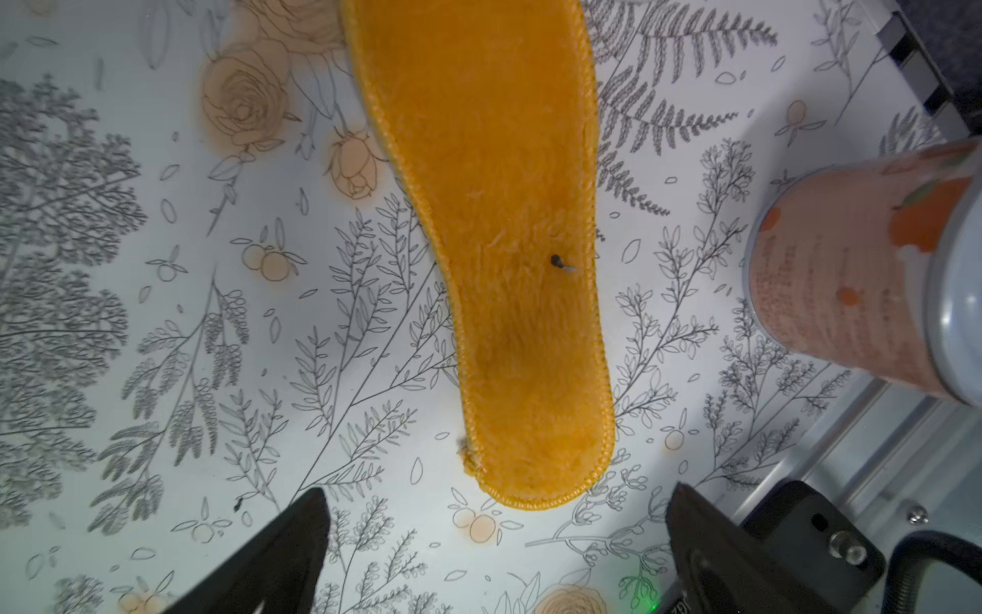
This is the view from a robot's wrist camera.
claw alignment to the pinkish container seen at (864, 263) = right 10.9 cm, up 5.4 cm
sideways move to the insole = left 0.8 cm
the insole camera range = 11.4 cm
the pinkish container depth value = 10.2 cm
